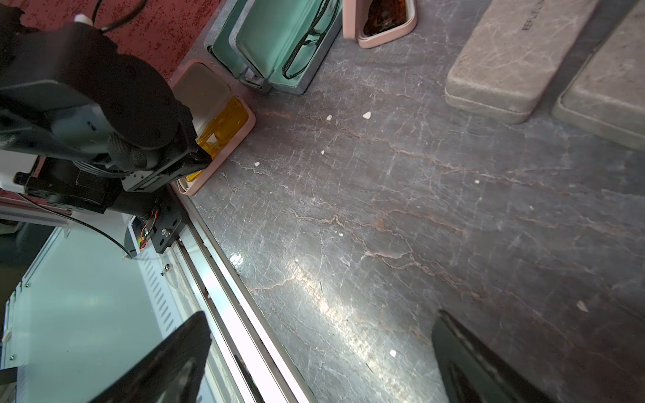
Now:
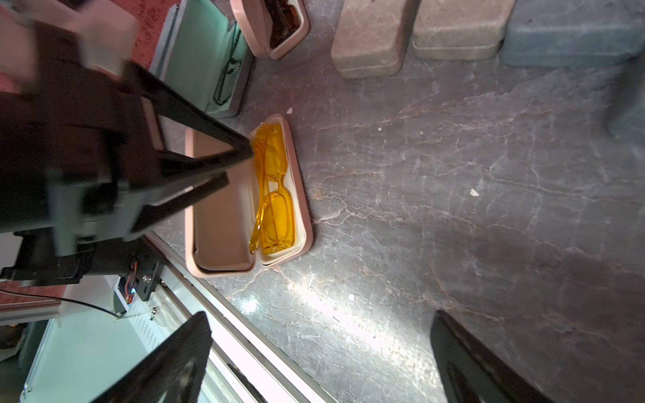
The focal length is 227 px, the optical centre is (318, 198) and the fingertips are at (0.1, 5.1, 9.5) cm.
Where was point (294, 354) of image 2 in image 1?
[311, 381]
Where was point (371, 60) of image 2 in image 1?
[498, 101]
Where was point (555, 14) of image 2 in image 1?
out of view
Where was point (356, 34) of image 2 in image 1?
[491, 63]
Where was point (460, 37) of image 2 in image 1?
[636, 120]
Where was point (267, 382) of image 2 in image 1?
[272, 390]
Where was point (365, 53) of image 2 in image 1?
[496, 91]
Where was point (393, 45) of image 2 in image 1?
[537, 96]
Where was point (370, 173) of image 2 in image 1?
[451, 227]
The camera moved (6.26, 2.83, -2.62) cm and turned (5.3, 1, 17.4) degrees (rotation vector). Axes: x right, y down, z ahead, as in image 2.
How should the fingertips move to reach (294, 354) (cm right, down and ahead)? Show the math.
In image 1: (311, 381)
Lens distortion: small
Corrected for the turn = (311, 381) rotated by (-5.3, -1, -17.4) degrees = (369, 412)
Disparity in x = 369 - 294 = 75 px
Pixels from centre = 369 - 318 = 51 px
Depth = (focal length * move right - pixels from centre * move ahead) / disparity = (227 * 6.26 - 51 * (-2.62)) / 75 = (1421.02 - (-133.62)) / 75 = 1554.64 / 75 = 20.7 cm
Right of the camera: about -2.2 cm
Down from the camera: about 13.4 cm
Offset = (right, down, depth) - fingertips = (-2.2, 13.4, 20.7) - (0.1, 5.1, 9.5) = (-2.3, 8.3, 11.2) cm
Between the fingers? no
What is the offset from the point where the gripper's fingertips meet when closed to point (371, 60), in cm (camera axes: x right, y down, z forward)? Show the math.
In image 1: (498, 101)
Lens distortion: small
Corrected for the turn = (498, 101) rotated by (-5.3, -1, -17.4) degrees = (452, 80)
Disparity in x = 452 - 371 = 81 px
Pixels from centre = 452 - 318 = 134 px
Depth = (focal length * move right - pixels from centre * move ahead) / disparity = (227 * 6.26 - 134 * (-2.62)) / 81 = (1421.02 - (-351.08)) / 81 = 1772.1 / 81 = 21.9 cm
Right of the camera: about 5.1 cm
Down from the camera: about -12.4 cm
Offset = (right, down, depth) - fingertips = (5.1, -12.4, 21.9) - (0.1, 5.1, 9.5) = (5.0, -17.5, 12.4) cm
Between the fingers? no
